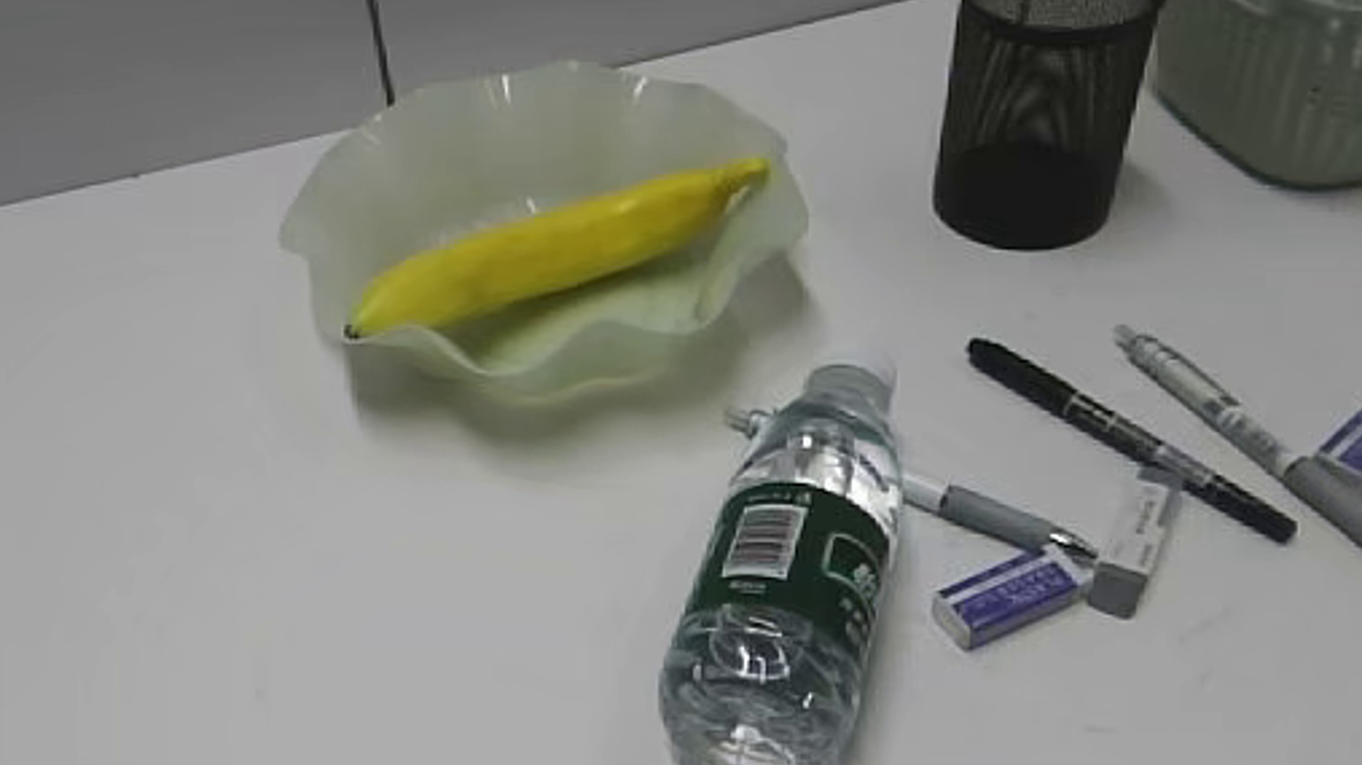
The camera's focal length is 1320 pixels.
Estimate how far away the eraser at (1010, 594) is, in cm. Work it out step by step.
Actual size ≈ 5.0 cm
Edge pixels: (941, 626), (1073, 566)
Size in the image = √((1073 - 941)² + (626 - 566)²) = 145 px
Depth = focal length × actual size / size in the image = 1320 × 5.0 / 145 = 45.5 cm
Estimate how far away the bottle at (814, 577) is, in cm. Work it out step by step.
Actual size ≈ 5.4 cm
Edge pixels: (705, 553), (878, 592)
Size in the image = √((878 - 705)² + (592 - 553)²) = 177 px
Depth = focal length × actual size / size in the image = 1320 × 5.4 / 177 = 40.3 cm
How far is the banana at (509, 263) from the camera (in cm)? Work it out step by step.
Actual size ≈ 17.5 cm
Edge pixels: (354, 311), (752, 189)
Size in the image = √((752 - 354)² + (311 - 189)²) = 416 px
Depth = focal length × actual size / size in the image = 1320 × 17.5 / 416 = 55.5 cm
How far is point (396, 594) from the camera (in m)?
0.474
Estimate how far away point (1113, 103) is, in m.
0.538
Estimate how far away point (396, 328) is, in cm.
49.5
